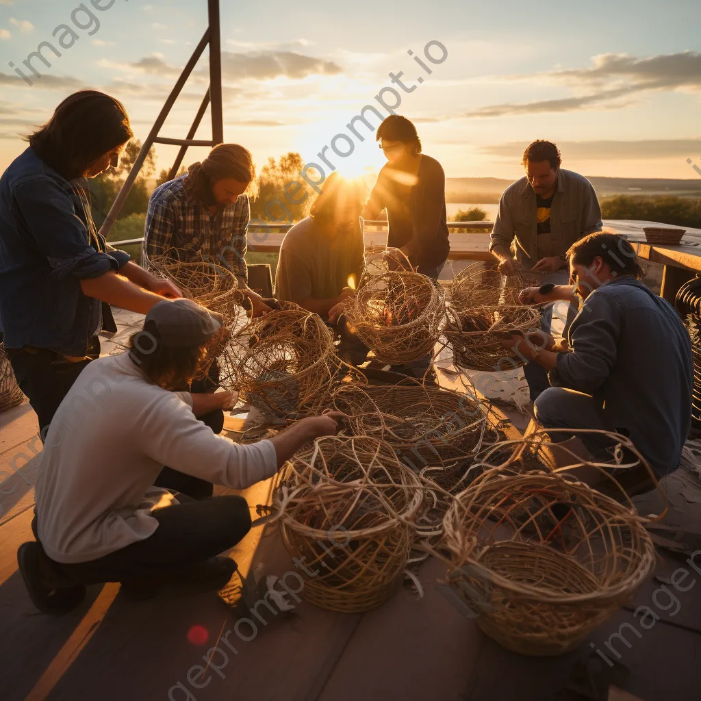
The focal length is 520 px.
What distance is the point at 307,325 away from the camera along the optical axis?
2.59 m

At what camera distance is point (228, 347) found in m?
2.69

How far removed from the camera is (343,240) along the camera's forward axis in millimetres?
3168

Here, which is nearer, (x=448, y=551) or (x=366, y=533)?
(x=366, y=533)

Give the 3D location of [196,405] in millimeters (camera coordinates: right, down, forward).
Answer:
(-619, 221, 2076)

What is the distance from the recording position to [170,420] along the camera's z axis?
1334 millimetres

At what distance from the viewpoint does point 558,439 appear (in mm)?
2281

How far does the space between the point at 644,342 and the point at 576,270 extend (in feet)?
1.34

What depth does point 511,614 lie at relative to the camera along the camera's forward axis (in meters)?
1.34

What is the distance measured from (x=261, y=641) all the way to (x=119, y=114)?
167 cm

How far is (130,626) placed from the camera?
1.58 meters

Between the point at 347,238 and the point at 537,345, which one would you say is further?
the point at 347,238

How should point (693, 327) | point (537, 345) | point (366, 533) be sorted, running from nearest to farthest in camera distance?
point (366, 533), point (537, 345), point (693, 327)

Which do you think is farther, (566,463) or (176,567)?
(566,463)

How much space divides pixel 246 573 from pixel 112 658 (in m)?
0.47

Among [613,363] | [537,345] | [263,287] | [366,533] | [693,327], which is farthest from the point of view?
[263,287]

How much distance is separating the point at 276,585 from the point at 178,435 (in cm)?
71

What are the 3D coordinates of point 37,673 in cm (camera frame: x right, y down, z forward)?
(-86, 89, 143)

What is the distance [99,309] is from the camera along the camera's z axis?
1900 millimetres

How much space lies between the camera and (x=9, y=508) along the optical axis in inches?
82.9

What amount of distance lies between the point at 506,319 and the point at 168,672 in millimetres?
2125

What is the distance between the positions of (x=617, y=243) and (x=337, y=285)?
65.9 inches

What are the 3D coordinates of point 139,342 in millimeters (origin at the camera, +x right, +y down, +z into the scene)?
(-568, -21, 1393)
